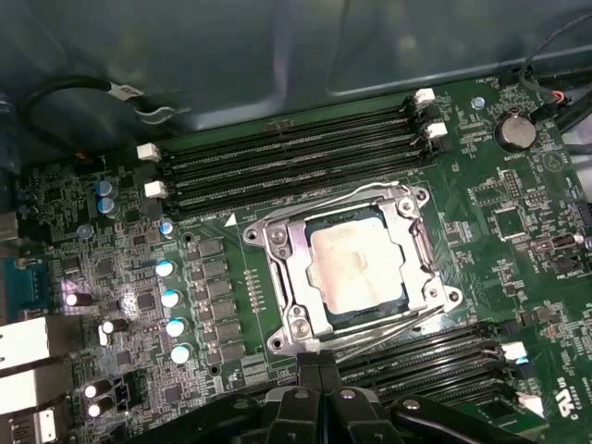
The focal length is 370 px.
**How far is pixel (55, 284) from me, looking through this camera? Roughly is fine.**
18 centimeters

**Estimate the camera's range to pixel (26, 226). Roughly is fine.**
17 centimeters

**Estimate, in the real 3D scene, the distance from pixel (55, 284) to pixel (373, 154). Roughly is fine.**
18 centimeters

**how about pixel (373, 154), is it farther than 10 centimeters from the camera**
yes

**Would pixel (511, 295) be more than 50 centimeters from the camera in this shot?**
no

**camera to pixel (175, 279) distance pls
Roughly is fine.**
18 centimeters

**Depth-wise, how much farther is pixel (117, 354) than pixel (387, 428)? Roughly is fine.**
9 centimeters

